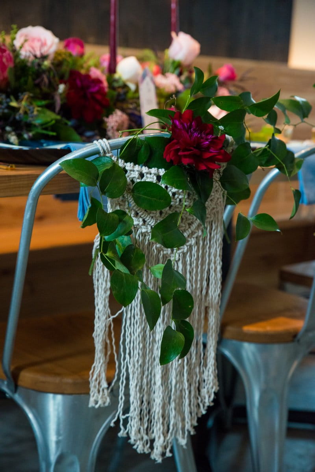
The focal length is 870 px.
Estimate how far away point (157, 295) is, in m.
1.553
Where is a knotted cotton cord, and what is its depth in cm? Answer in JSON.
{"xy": [139, 346], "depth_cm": 174.8}
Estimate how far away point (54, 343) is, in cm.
206.6
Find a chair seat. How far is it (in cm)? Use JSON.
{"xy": [262, 315], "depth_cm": 230.8}
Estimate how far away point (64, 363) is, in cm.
193.6
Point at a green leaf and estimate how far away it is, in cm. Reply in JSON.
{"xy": [170, 282], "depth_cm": 155.5}
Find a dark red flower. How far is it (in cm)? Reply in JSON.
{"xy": [195, 143], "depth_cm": 154.5}
